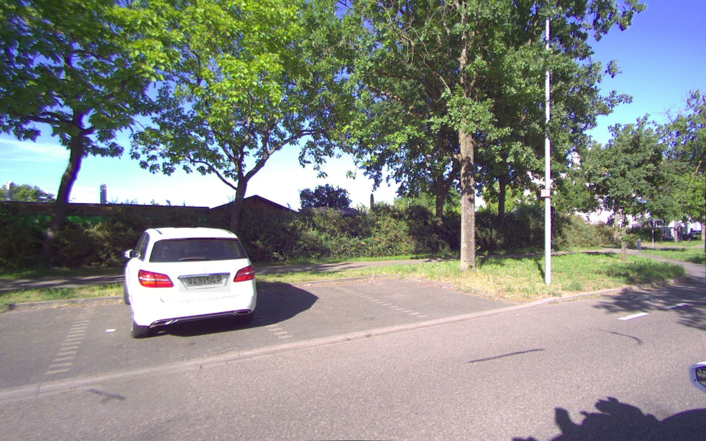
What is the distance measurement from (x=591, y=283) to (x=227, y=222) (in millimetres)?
13039

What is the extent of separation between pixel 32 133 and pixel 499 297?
1766 centimetres

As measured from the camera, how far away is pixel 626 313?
6.77 meters

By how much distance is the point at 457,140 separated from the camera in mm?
10634

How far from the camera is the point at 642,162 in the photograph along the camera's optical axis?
14.9m

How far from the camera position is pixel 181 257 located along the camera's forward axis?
5.17 m

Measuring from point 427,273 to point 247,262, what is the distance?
642 cm

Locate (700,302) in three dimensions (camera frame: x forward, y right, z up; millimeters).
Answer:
(7758, 7383, -1627)

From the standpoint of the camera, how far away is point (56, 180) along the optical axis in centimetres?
1215

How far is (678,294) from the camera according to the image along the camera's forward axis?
351 inches

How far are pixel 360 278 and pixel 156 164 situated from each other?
1213 cm

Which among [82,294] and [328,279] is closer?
[82,294]

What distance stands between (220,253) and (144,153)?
13.8m

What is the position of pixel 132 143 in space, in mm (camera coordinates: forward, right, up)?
(15652, -9661, 3299)

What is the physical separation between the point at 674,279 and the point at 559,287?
5.60 metres

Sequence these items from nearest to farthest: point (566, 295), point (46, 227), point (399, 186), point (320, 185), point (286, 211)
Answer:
point (566, 295)
point (46, 227)
point (286, 211)
point (399, 186)
point (320, 185)

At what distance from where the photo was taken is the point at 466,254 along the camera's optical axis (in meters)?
10.4

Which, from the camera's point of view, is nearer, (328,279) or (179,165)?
(328,279)

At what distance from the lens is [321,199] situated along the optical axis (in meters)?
26.2

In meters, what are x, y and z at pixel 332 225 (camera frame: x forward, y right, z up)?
(16.69, -1.05, -0.11)

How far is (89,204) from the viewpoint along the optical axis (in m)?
13.4

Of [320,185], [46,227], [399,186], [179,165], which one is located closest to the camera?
[46,227]

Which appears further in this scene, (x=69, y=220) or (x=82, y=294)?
(x=69, y=220)
